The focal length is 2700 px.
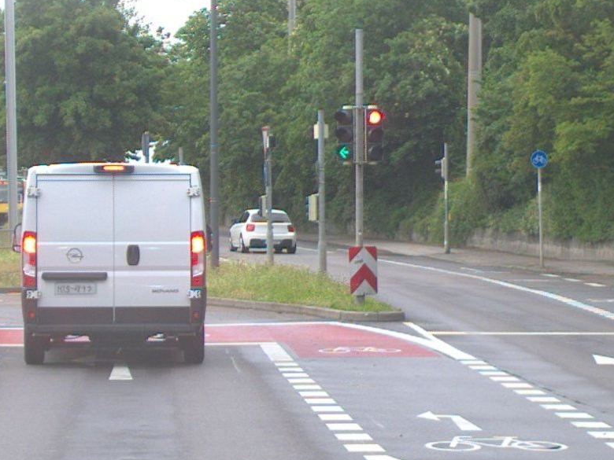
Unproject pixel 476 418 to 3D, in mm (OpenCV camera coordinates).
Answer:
(1348, 1495, 21505)

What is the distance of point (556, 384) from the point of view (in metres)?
25.8

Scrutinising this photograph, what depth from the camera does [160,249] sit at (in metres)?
28.9

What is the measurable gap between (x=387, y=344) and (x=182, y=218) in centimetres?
555

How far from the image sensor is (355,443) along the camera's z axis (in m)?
19.2

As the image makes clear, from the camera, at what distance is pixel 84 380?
1051 inches

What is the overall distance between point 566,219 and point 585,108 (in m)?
8.30

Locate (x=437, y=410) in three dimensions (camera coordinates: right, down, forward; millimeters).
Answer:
(1090, 1505, 22595)

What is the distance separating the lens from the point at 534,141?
71.5 m

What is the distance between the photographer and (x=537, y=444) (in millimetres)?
19131

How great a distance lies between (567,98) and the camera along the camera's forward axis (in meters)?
69.3

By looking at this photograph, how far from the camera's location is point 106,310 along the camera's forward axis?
95.2ft

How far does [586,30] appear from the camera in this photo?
7202 centimetres

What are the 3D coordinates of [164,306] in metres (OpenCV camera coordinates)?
(-1.53, 0.81, 28.89)
